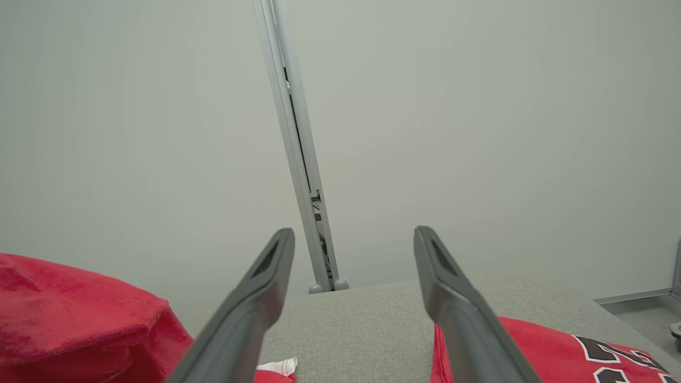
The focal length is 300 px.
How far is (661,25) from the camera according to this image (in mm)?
629

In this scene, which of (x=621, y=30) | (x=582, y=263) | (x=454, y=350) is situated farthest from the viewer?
(x=582, y=263)

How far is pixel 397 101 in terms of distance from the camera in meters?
0.709

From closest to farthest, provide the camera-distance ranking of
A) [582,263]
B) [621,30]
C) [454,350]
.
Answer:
[454,350] → [621,30] → [582,263]

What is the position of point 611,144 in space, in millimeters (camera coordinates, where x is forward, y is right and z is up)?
(687, 658, 116)

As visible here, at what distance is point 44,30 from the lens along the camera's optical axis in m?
0.699

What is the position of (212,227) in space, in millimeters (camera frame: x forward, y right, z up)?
(781, -333, -94)

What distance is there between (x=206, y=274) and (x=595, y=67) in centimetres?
109.1

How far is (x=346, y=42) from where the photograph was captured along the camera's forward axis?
2.268 ft

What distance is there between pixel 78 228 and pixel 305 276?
62.1 cm

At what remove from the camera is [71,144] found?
0.749 m

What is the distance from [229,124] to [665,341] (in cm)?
120.2

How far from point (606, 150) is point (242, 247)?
3.109ft

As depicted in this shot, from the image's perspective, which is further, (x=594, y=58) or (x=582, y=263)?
(x=582, y=263)

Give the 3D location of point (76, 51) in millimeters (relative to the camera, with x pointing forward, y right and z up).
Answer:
(706, -615, 327)

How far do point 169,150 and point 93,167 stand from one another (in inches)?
8.10

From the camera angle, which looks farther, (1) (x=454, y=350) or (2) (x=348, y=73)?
(2) (x=348, y=73)

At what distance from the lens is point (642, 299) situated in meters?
0.773

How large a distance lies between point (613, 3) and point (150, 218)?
3.990 feet

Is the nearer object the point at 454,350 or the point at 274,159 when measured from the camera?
the point at 454,350

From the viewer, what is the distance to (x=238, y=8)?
680mm

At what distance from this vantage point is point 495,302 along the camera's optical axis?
1.301 feet

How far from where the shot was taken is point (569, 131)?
69.1cm
